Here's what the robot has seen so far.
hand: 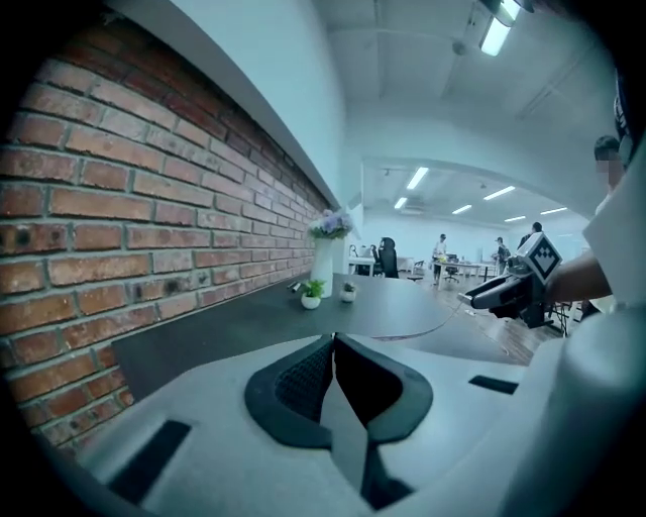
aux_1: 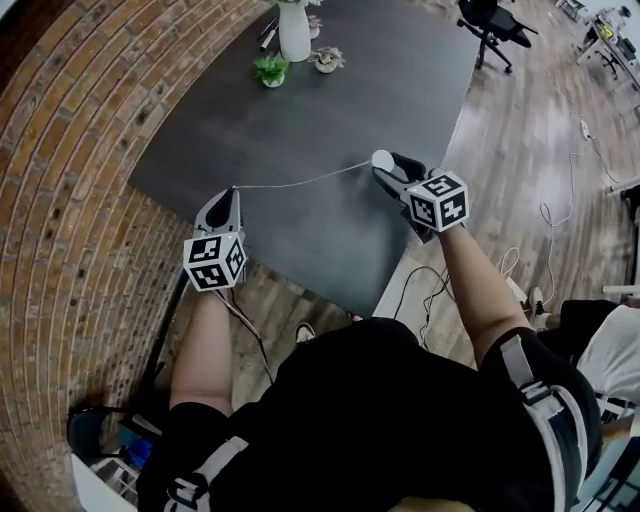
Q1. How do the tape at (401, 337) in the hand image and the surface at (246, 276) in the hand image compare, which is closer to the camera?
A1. The tape at (401, 337) in the hand image.

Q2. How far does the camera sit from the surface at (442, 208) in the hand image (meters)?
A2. ~4.363 m.

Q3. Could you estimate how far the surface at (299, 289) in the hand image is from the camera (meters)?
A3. ~0.677 m.

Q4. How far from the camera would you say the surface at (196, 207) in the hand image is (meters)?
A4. ~0.333 m.

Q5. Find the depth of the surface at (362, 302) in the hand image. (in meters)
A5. ~0.570 m.

